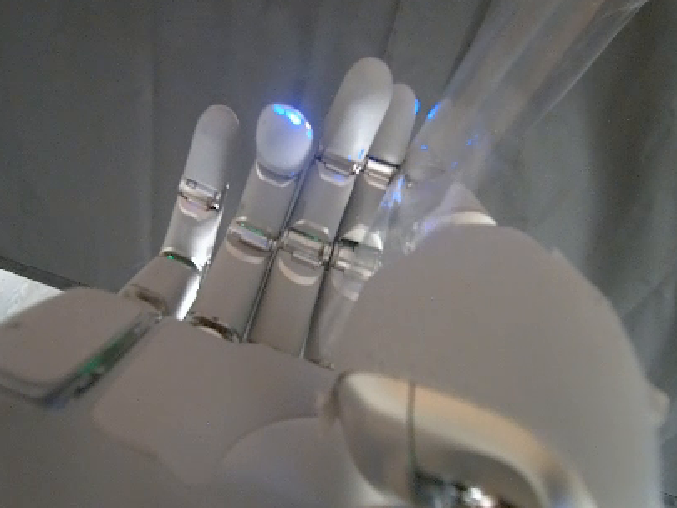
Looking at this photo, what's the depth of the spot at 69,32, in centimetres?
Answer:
46
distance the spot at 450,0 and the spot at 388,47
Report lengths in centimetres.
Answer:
7
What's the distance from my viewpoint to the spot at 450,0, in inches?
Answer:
17
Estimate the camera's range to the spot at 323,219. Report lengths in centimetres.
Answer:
11
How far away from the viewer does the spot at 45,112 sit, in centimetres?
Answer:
51
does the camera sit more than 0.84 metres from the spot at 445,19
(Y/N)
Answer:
N
